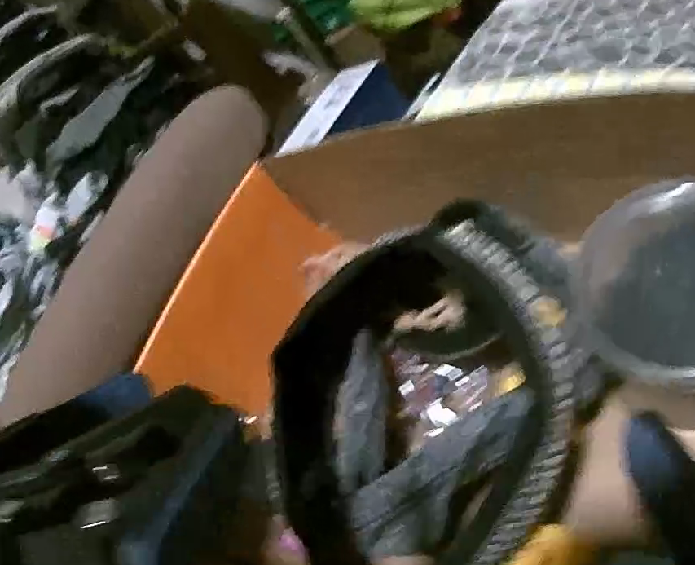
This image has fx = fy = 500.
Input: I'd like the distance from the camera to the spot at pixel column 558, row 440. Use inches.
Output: 5.6in
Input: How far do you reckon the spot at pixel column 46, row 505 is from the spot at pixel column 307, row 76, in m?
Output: 1.162m
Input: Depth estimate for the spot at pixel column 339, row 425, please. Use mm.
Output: 222mm
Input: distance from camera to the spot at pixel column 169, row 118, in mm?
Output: 848mm
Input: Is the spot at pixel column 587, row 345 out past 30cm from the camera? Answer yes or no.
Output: No
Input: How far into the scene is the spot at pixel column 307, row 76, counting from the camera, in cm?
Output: 111.7cm
